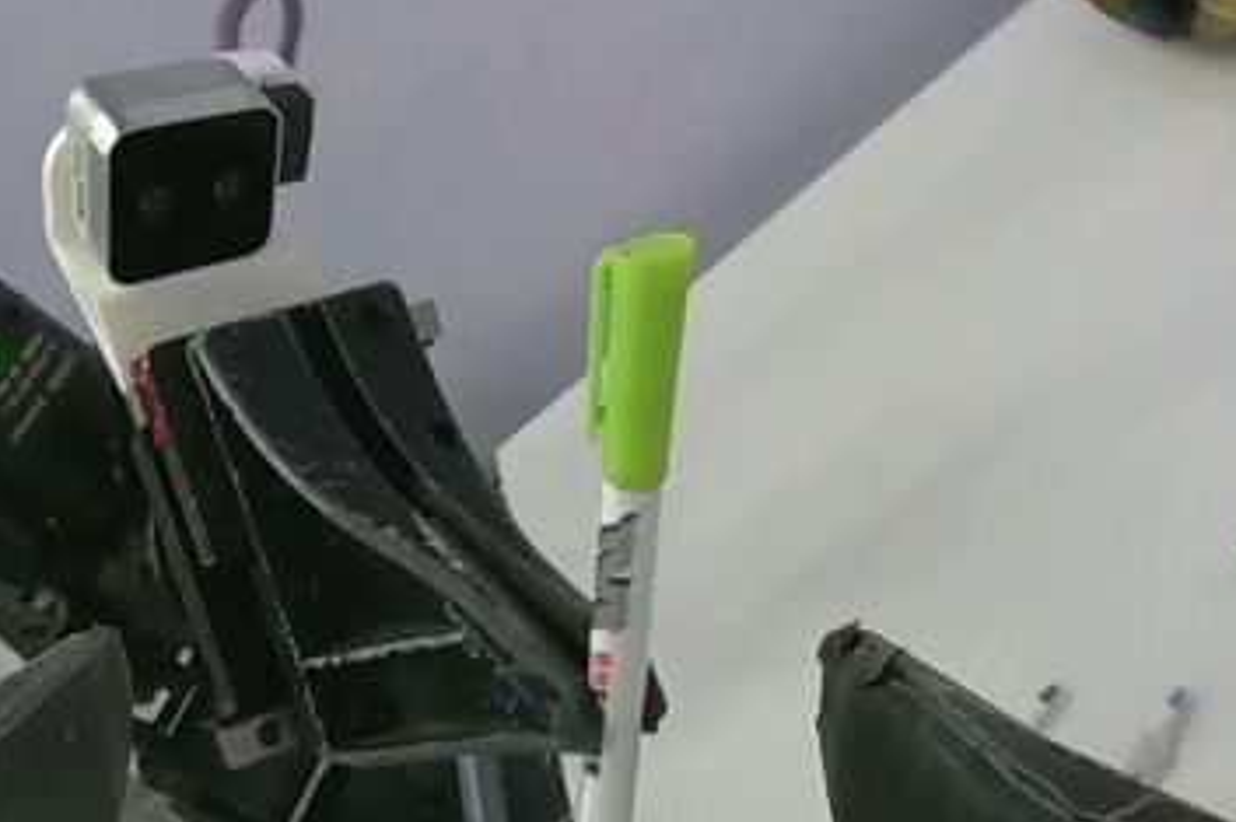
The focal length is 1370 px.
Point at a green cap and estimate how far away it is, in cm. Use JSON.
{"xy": [642, 281], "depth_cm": 20.1}
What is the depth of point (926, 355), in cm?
60.6
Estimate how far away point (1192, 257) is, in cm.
52.7
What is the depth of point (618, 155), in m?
0.79
